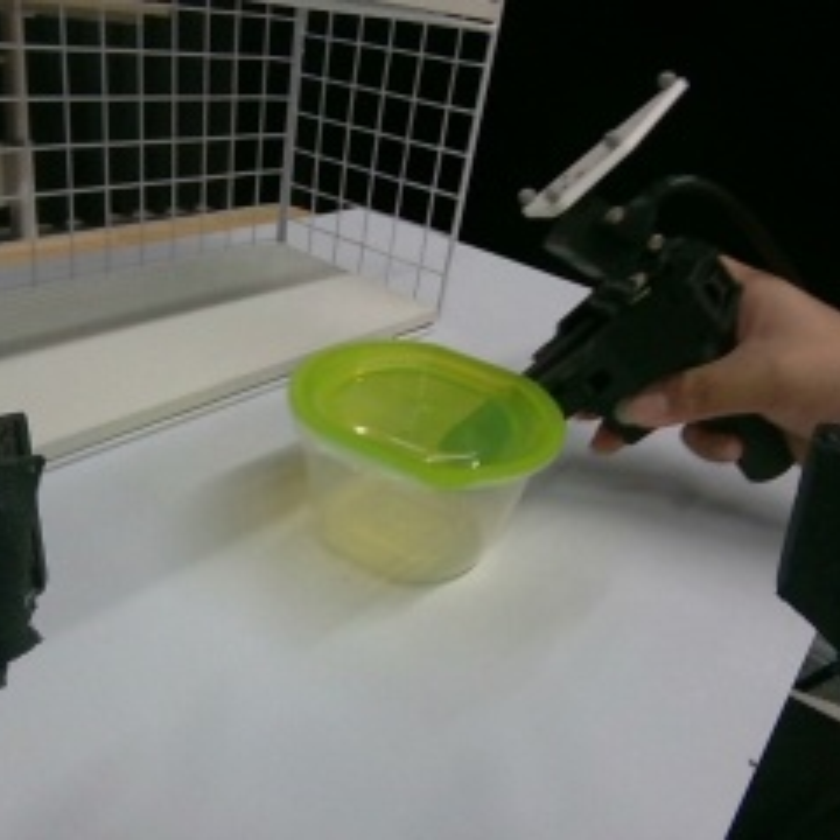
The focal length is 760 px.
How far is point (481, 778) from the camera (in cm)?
22.3
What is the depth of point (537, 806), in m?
0.218
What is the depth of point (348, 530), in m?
0.290
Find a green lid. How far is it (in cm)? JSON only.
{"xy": [397, 400], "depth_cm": 33.4}
